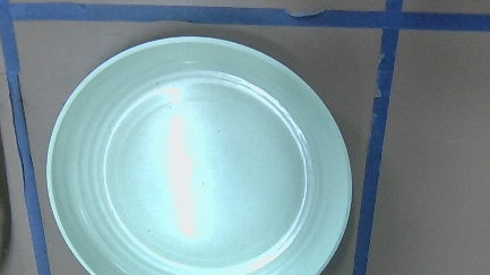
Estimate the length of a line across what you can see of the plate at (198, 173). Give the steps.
Actual size ≈ 19.5 cm
Opposite edges: (48, 179), (350, 179)
Size in the image = 350 - 48 = 302 px
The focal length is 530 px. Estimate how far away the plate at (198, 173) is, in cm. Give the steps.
Distance from the camera = focal length · actual size / size in the image = 530 · 19.5 / 302 = 34.2 cm
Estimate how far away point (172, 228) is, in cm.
37.4
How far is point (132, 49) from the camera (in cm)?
30.5
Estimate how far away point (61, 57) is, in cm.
33.4
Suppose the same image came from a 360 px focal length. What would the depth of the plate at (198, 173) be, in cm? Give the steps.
Distance from the camera = focal length · actual size / size in the image = 360 · 19.5 / 302 = 23.2 cm
